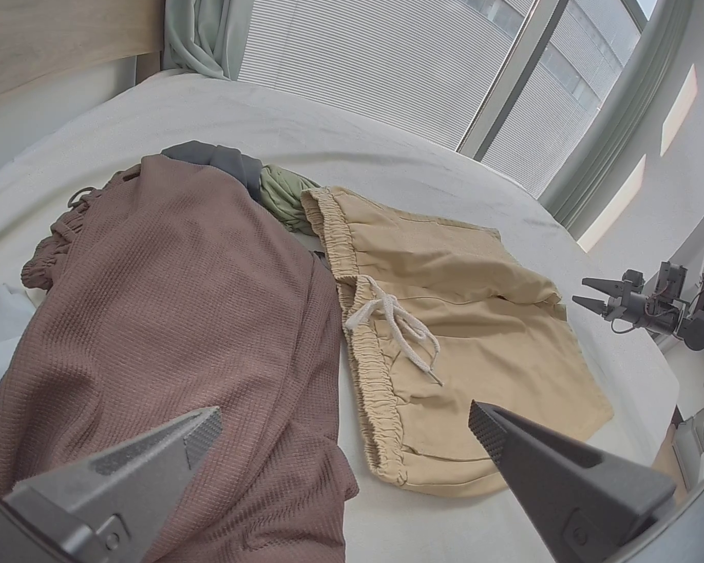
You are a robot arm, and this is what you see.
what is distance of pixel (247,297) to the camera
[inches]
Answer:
Looks like 7.7 in.
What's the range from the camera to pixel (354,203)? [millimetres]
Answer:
Depth: 321 mm.
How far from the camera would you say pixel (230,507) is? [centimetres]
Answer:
11.4 cm, roughly.
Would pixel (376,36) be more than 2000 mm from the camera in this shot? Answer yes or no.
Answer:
No
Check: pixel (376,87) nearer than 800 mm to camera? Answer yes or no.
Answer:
No
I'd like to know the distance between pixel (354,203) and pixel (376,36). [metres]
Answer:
Around 1.180 m, point to point.
